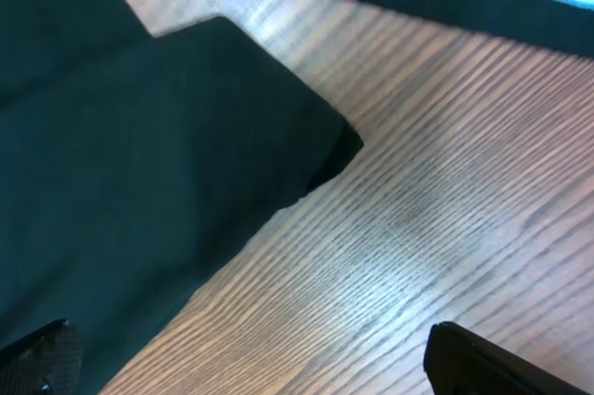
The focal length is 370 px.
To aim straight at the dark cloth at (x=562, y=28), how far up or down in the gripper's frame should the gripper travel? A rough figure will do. In end-effector coordinates, the vertical delta from the gripper's pointing axis to the dark cloth at (x=562, y=28) is 0.07 m up.
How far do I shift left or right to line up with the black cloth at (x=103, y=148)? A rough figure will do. The left/right gap between the gripper fingers and the black cloth at (x=103, y=148) measures 0.08 m to the left.
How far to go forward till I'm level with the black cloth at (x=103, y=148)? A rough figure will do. The forward offset of the black cloth at (x=103, y=148) from the gripper's fingertips along the gripper's pointing direction is 0.13 m.
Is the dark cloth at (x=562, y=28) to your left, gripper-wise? no
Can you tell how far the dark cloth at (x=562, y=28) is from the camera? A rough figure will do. The distance between the lens and the dark cloth at (x=562, y=28) is 0.16 m.
